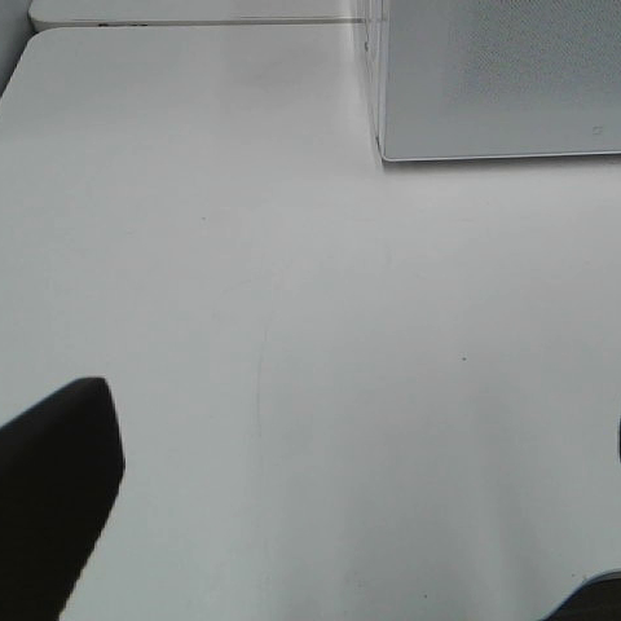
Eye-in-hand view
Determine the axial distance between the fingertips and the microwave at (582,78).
The microwave at (582,78) is 38.0 centimeters ahead.

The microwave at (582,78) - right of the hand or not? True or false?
True.

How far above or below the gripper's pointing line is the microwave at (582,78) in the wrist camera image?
Approximately 4.6 centimeters up.

